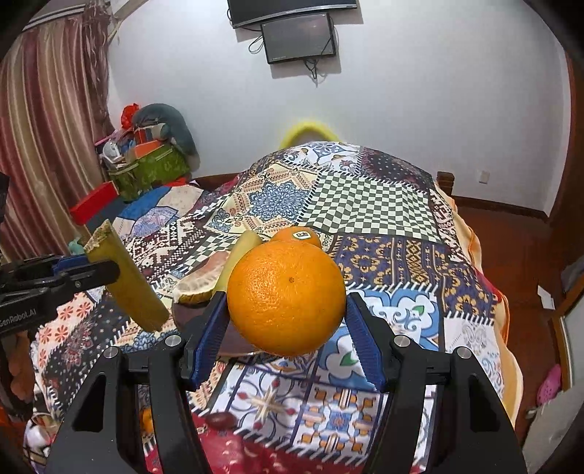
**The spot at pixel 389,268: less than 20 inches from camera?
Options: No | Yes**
Yes

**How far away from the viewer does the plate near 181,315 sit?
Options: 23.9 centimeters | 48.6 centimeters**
23.9 centimeters

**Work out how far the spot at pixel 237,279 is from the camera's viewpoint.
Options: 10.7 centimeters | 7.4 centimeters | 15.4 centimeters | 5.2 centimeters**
10.7 centimeters

